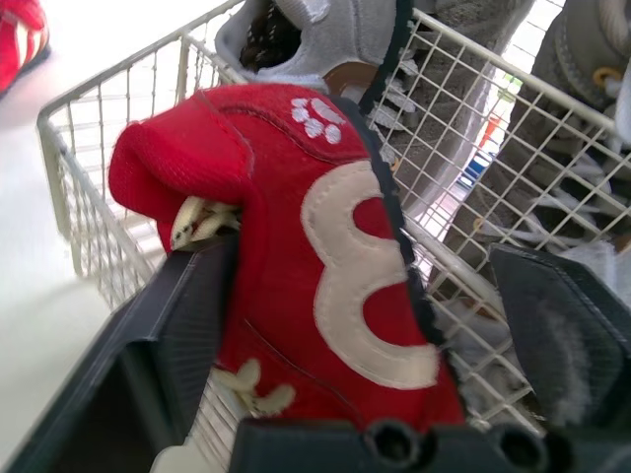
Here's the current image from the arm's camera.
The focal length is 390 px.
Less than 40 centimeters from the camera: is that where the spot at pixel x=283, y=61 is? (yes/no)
yes

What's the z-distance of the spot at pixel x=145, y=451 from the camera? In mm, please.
about 63 millimeters

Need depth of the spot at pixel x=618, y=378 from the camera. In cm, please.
about 6.1 centimeters

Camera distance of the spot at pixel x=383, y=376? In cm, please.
about 9.3 centimeters

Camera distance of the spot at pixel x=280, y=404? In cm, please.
about 9.4 centimeters

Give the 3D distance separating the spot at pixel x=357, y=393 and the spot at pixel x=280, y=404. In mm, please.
about 19 millimeters

